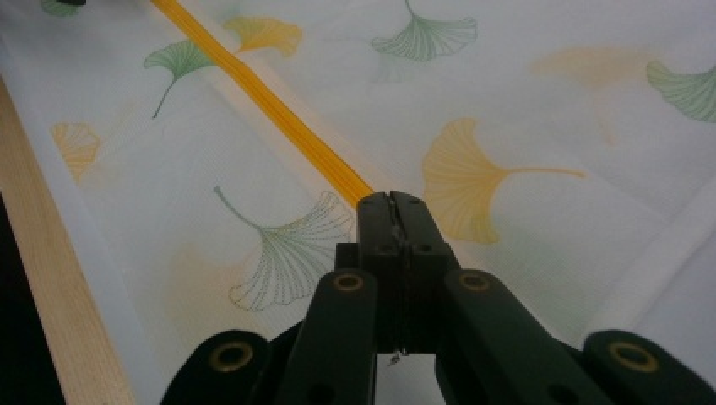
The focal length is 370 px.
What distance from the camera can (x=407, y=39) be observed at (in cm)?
18.4

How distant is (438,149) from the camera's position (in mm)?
152

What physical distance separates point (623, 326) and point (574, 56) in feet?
0.392

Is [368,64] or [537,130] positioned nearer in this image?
[537,130]

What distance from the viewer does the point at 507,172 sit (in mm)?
144

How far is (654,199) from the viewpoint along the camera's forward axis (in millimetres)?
134

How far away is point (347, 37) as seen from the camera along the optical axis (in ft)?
0.627

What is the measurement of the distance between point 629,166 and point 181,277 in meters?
0.179

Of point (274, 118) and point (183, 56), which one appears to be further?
point (183, 56)

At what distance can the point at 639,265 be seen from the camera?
0.124 metres

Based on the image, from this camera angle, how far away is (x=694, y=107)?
0.489 feet

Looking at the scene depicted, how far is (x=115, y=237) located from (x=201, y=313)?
0.057 m

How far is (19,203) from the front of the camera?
19.2 cm

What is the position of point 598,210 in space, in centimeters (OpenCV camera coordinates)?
(8.9, 0.3, 13.4)

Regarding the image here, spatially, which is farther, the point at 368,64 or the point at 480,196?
the point at 368,64

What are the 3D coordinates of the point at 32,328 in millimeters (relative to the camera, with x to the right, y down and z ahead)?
(-144, 56, 162)

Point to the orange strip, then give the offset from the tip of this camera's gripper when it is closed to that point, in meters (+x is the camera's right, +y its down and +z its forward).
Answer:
(279, 110), offset (-0.046, -0.050, 0.062)

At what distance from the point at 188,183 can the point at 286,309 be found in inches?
2.97
